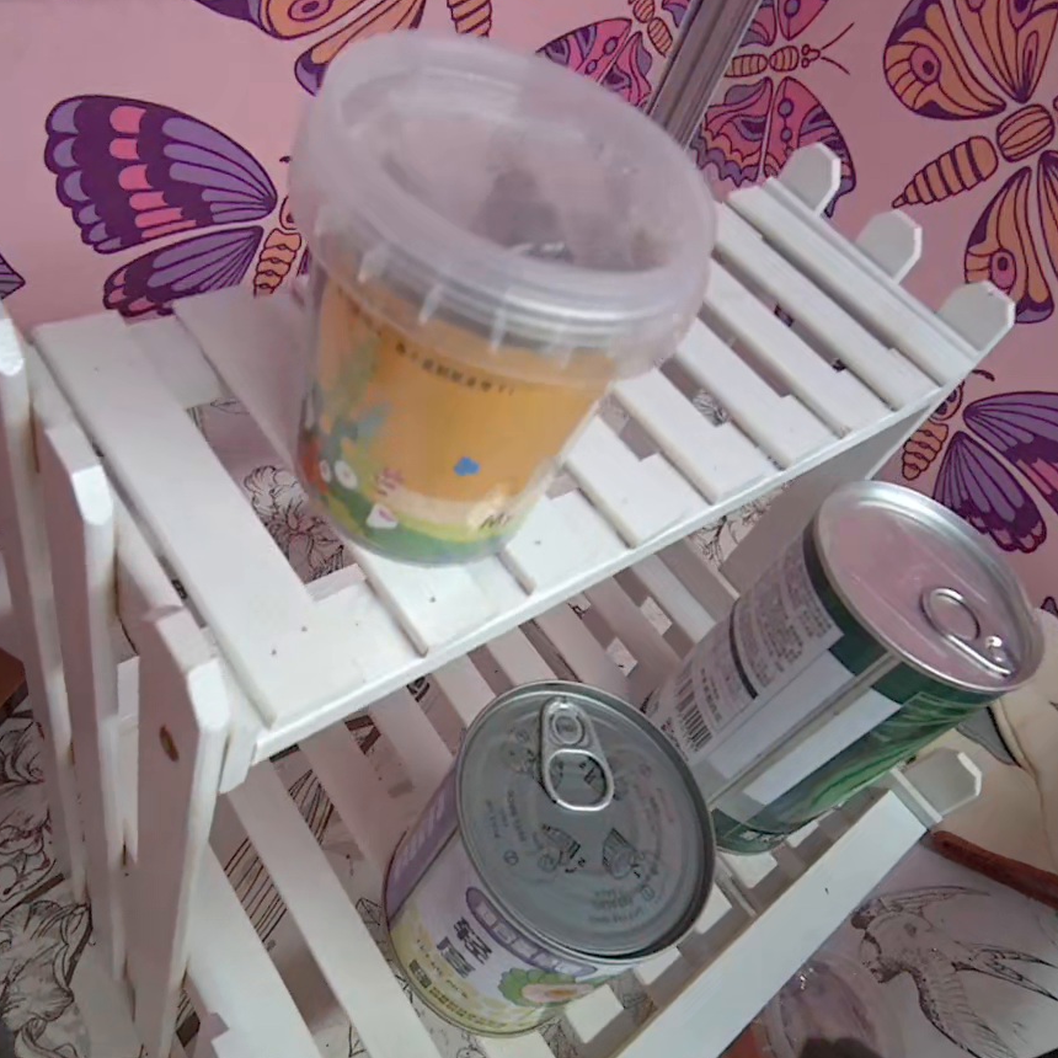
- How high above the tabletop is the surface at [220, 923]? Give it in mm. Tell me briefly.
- Its height is 130 millimeters.
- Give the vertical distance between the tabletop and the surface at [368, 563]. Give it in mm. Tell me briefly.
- It's 278 millimeters up.
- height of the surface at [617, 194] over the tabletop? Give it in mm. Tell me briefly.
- It's 341 millimeters up.
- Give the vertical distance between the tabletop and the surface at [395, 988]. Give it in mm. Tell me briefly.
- It's 129 millimeters up.
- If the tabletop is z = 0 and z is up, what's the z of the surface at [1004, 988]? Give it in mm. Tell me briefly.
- Its height is 0 millimeters.
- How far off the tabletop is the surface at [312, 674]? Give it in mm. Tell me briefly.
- Its height is 277 millimeters.
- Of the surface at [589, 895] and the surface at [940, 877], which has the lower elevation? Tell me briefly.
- The surface at [940, 877] is lower.
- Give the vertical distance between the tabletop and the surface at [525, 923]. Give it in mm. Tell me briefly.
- It's 212 millimeters up.
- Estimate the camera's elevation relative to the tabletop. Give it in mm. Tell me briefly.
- The camera is at 403 millimeters.
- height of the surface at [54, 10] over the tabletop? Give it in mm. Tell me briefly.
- Its height is 201 millimeters.
